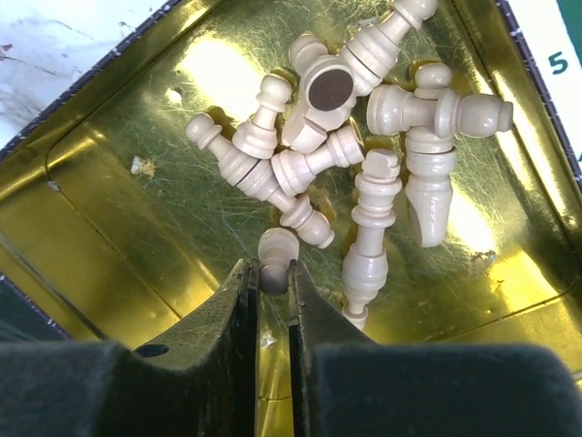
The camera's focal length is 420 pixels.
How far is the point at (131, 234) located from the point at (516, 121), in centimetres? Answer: Around 16.2 centimetres
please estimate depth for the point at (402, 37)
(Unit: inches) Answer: Around 5.1 inches
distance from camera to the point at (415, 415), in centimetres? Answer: Around 3.1 centimetres
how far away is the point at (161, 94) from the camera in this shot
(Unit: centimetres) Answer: Around 15.8 centimetres
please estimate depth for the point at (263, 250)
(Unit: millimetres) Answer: Around 156 millimetres
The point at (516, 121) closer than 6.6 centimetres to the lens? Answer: No
